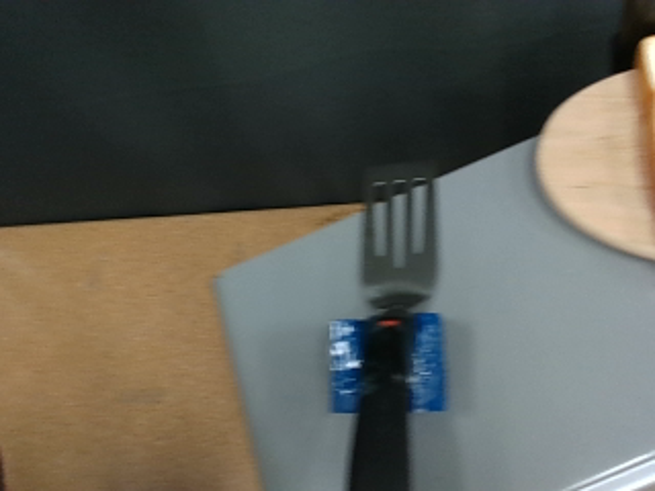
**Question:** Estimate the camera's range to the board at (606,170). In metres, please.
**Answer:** ~0.324m.

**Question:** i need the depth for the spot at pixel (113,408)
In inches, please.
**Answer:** ~24.1in.

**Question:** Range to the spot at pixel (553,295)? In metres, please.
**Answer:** ~0.316m.

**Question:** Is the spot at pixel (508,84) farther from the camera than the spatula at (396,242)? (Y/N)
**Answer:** Y.

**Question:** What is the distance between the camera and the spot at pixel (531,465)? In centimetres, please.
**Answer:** ~28.5cm.

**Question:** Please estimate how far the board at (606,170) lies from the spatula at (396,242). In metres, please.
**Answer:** ~0.115m.

